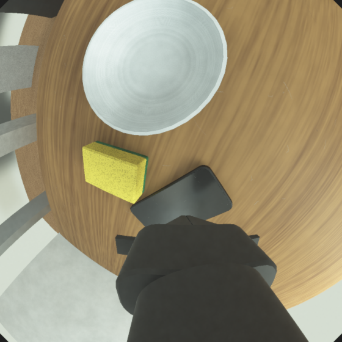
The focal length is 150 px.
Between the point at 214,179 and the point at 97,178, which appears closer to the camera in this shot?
the point at 214,179

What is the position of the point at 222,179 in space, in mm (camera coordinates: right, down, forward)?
(61, 10, 165)

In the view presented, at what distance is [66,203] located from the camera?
12.52 inches

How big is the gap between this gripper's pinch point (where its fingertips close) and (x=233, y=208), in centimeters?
7.1

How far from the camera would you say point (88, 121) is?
186 millimetres

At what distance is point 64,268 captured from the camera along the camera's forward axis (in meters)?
0.39

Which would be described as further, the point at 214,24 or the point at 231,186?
the point at 231,186

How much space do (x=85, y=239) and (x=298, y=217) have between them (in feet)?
1.74

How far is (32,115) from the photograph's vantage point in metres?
1.05

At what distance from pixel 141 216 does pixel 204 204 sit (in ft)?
0.33

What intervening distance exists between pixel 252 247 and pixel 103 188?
186mm

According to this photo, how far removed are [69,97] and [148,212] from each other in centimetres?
22.7

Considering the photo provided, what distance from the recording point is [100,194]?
0.24 m

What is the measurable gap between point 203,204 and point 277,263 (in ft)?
0.75

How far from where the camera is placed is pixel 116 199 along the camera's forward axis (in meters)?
0.23

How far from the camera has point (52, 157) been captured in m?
0.26

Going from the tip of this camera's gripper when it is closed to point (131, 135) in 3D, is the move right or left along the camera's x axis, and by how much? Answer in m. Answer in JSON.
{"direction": "left", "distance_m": 0.065}

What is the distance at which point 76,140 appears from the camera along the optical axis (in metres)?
0.21

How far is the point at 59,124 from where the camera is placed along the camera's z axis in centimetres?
20.9

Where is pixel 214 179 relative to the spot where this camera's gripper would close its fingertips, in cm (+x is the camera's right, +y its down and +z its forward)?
(3.3, -4.6, 0.6)

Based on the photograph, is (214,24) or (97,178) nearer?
(214,24)

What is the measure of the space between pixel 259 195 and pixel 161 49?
20.4 centimetres

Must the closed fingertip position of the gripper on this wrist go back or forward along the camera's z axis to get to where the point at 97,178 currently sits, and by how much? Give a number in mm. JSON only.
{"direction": "forward", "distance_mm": 29}

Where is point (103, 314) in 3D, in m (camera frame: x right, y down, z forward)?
(-0.242, 0.519, 0.308)

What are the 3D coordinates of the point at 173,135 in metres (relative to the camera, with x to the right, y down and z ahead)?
(0.003, -0.039, 0.161)
